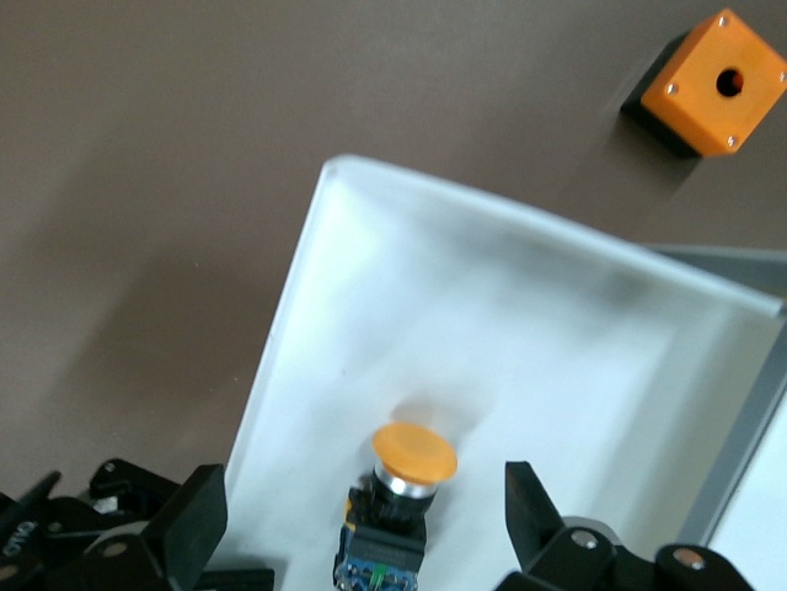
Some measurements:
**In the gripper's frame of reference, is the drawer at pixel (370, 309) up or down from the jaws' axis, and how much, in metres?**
0.048 metres up

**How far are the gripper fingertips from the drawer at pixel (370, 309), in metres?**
0.074 metres

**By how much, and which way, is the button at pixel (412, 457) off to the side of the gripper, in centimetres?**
1.8 centimetres to the right

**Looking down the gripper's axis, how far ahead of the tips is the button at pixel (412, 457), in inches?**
1.2 inches

